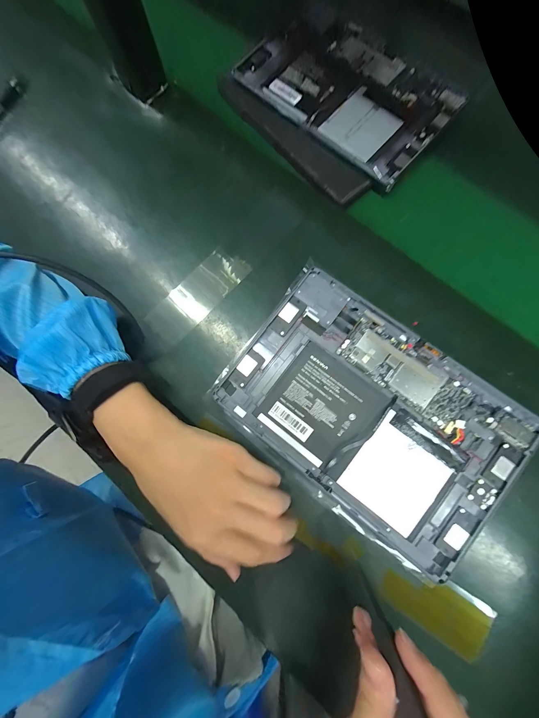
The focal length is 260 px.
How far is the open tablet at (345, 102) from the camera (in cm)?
33.2
